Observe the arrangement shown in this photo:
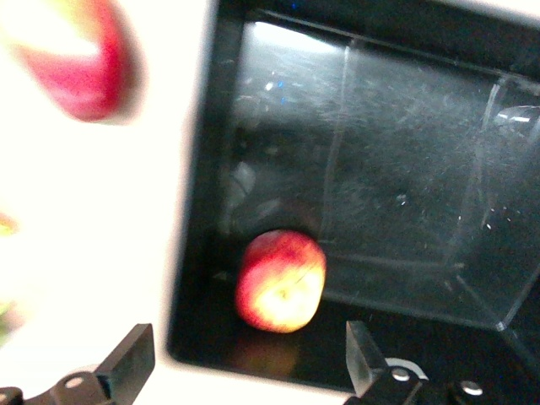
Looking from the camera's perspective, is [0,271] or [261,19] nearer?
[261,19]

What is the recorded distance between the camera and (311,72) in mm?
240

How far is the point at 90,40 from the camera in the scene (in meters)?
0.193

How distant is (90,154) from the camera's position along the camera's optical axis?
267 mm

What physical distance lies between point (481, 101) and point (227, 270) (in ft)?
0.820

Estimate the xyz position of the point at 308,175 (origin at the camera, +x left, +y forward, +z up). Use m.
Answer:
(-0.029, 0.270, 0.026)

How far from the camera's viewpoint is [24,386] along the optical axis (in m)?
0.374

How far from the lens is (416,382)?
0.330ft

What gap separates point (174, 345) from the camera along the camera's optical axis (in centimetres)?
22.0

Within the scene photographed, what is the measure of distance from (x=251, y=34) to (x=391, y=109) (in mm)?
117

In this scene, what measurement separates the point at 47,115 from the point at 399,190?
29.0 cm

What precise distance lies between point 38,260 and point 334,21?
1.078 feet

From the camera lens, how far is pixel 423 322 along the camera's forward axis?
0.311 m

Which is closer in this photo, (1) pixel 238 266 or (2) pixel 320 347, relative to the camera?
(2) pixel 320 347

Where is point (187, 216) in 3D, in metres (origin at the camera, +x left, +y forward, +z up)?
(0.046, 0.179, -0.006)

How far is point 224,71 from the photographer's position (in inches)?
7.74

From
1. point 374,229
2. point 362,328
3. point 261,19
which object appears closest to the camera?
point 362,328

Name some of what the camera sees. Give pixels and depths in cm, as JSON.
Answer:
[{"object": "apple", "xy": [280, 280], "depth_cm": 23.0}, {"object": "box", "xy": [404, 169], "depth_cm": 26.6}]
